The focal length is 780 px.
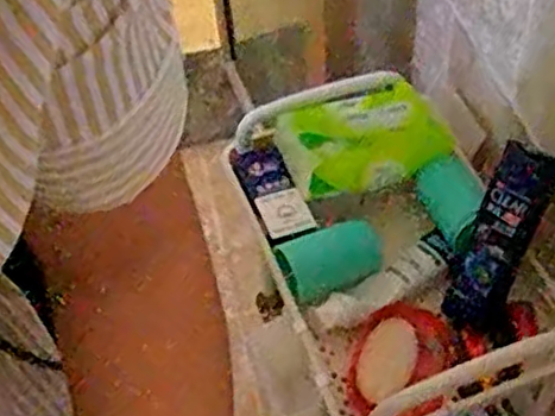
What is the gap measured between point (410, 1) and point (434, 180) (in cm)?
31.8

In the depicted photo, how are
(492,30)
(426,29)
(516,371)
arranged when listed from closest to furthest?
(516,371)
(492,30)
(426,29)

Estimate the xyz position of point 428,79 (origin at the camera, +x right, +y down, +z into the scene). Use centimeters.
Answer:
(19.4, -16.5, 98.4)

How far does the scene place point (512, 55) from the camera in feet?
2.454

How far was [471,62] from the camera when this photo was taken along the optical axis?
33.79 inches

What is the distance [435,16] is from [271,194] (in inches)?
12.13

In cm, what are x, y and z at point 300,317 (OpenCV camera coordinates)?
(2.2, 10.1, 72.2)

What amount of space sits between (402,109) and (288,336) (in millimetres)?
259

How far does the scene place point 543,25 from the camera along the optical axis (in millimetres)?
669

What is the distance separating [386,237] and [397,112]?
0.130 metres

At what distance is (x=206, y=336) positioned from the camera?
0.424 metres

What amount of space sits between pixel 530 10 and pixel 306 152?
261mm

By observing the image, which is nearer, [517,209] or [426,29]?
[517,209]

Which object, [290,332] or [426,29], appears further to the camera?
[426,29]

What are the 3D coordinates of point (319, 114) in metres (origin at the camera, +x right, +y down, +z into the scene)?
(0.044, -0.097, 0.808)

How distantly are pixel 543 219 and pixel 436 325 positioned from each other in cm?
14.2

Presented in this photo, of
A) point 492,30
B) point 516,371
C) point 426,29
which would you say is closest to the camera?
point 516,371

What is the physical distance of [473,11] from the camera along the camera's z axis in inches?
32.12

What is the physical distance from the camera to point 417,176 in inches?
30.17

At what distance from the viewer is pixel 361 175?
78.7 centimetres

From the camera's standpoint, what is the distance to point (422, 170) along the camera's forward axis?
0.765 meters

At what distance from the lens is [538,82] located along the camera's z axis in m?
0.716
